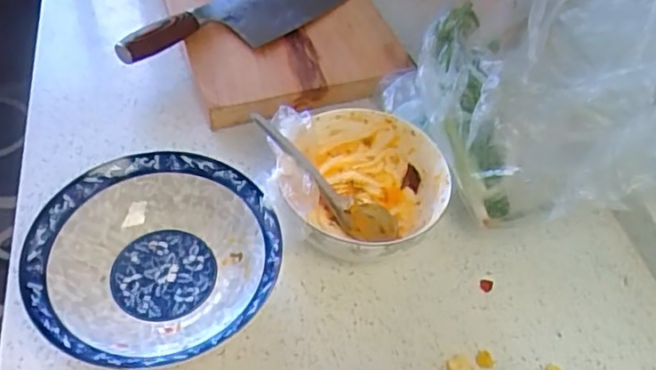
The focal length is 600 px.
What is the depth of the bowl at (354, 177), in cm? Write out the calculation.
Edge pixels: (271, 180), (451, 180)
True size parallel to the image plane ≈ 16.6 cm
Size in the image = 451 - 271 = 180 px
Depth = focal length × true size / size in the image = 600 × 16.6 / 180 = 55.3 cm
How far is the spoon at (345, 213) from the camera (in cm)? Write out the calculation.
Edge pixels: (253, 120), (397, 229)
True size parallel to the image plane ≈ 16.6 cm
Size in the image = √((397 - 253)² + (229 - 120)²) = 181 px
Depth = focal length × true size / size in the image = 600 × 16.6 / 181 = 55.0 cm
